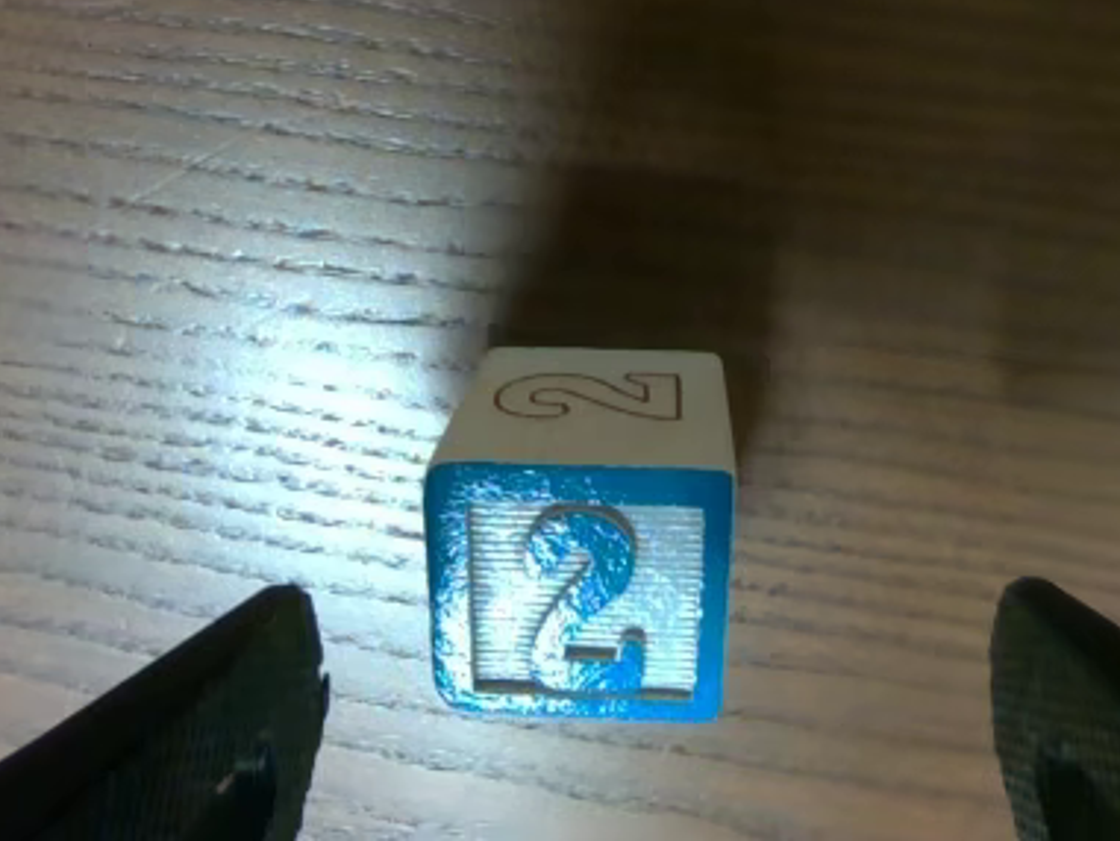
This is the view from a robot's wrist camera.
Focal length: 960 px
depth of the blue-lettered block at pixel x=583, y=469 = 3 in
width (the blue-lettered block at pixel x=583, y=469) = 1 in
